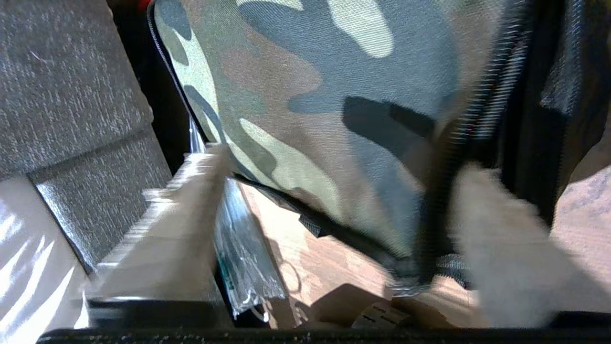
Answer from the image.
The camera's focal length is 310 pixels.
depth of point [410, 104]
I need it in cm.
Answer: 16.1 centimeters
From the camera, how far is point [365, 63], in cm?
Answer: 16.8 centimeters
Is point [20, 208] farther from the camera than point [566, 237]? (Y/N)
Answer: Y
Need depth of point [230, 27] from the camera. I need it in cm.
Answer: 24.6 centimeters
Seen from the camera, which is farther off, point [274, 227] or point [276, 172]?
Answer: point [274, 227]
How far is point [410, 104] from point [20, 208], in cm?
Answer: 65.5 centimeters
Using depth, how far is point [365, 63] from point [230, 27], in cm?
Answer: 13.5 centimeters
